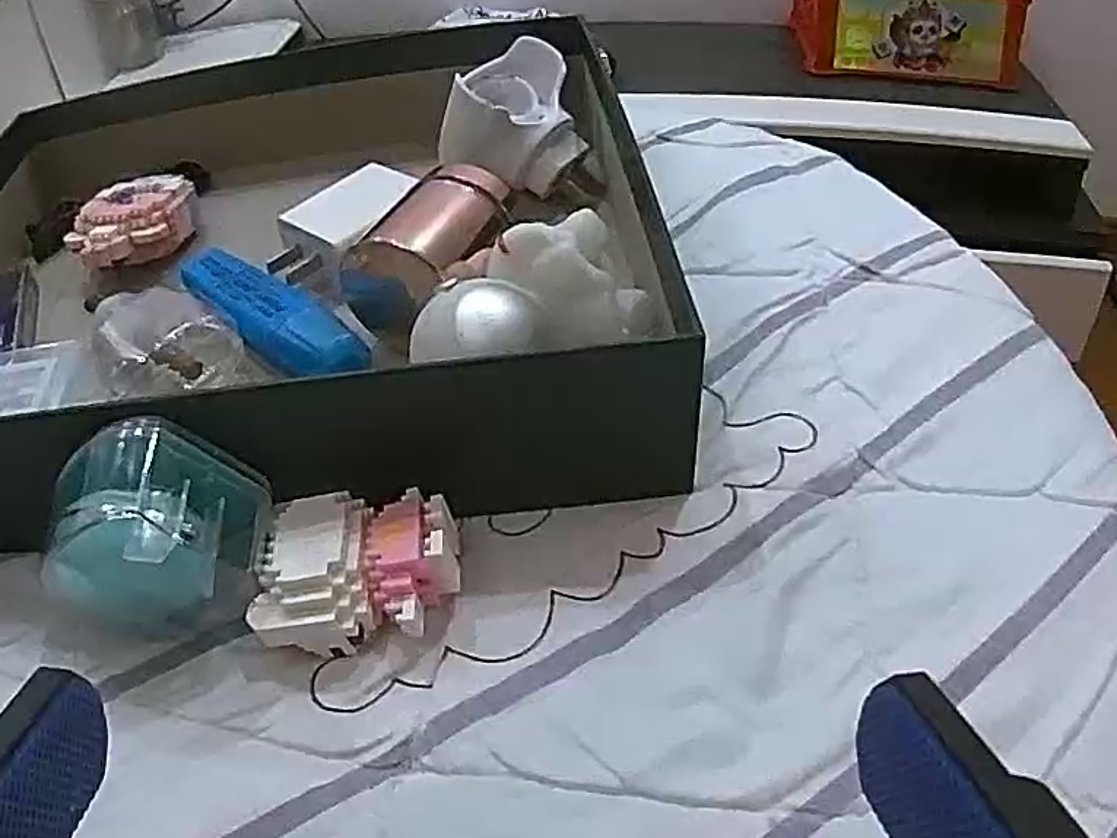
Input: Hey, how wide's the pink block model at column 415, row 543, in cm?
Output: Just about 2.3 centimeters.
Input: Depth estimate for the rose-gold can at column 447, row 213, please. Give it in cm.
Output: The depth is 28.3 centimeters.
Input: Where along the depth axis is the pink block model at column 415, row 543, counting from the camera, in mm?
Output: Approximately 218 millimeters.
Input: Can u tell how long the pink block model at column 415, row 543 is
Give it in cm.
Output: Roughly 3.7 centimeters at its longest.
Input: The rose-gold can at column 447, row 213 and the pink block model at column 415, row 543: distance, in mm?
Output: It's about 116 millimeters.
